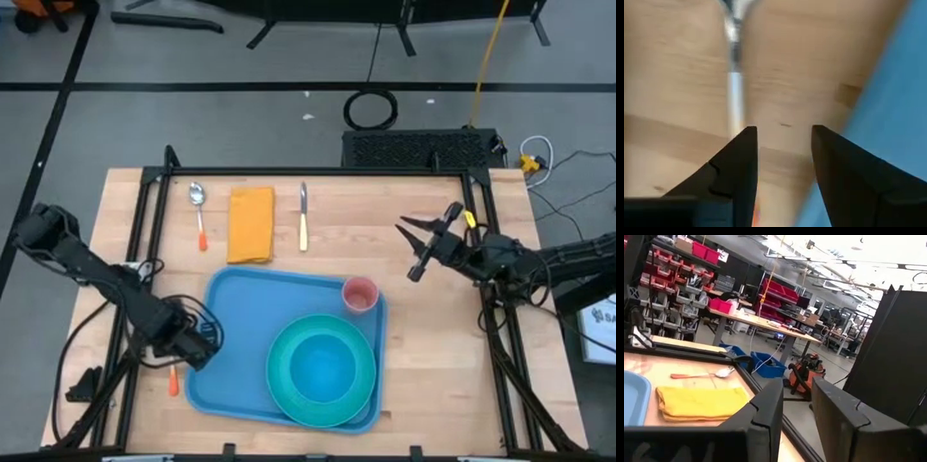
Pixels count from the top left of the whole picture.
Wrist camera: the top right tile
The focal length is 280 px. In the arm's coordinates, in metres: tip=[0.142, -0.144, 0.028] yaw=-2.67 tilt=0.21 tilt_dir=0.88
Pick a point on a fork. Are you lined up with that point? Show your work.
Fork: pixel (733, 30)
Going straight down, the gripper lands at: (790, 89)
Gap right in the image ≈ -0.029 m
Gap up in the image ≈ 0.031 m
Image right, in the arm's axes = (cos(yaw), sin(yaw)) = (cos(-2.67), sin(-2.67)) = (-0.891, -0.454)
Image up, in the arm's axes = (-sin(yaw), cos(yaw)) = (0.454, -0.891)
Move = gap right × image right + gap up × image up = -0.029 × (-0.891, -0.454) + 0.031 × (0.454, -0.891) = (0.040, -0.014) m
Target = tip + move = (0.142, -0.144) + (0.040, -0.014) = (0.182, -0.158) m
Length of the move = √(0.040² + (-0.014)²) = 0.042 m
Lined up (within 0.02 m)? 0.042 ≥ 0.02, so no
